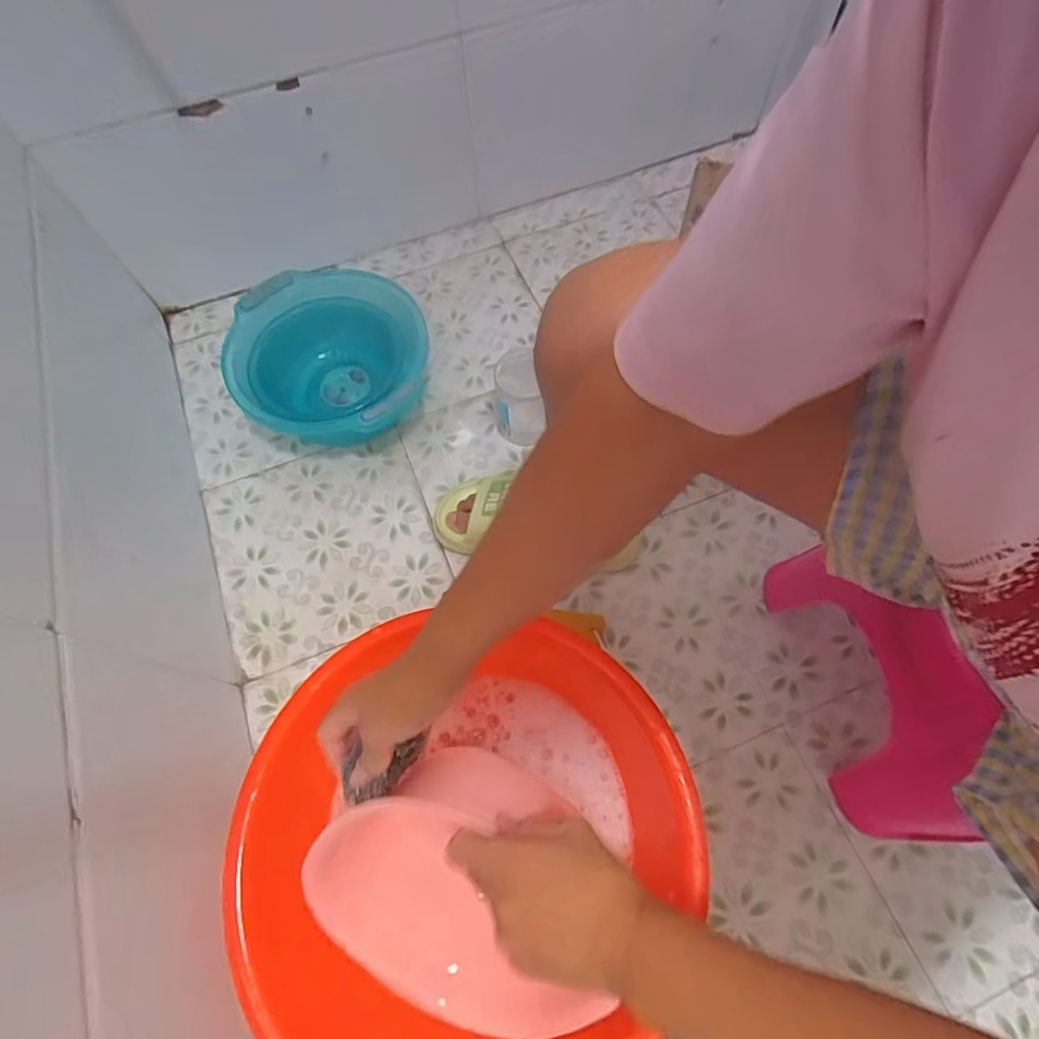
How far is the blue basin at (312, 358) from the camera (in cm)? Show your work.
Opposite edges: (221, 354), (429, 354)
Real size ≈ 31.8 cm
Apparent size = 429 - 221 = 208 px
Focal length ≈ 570 px
Distance = focal length × real size / apparent size = 570 × 31.8 / 208 = 87.1 cm
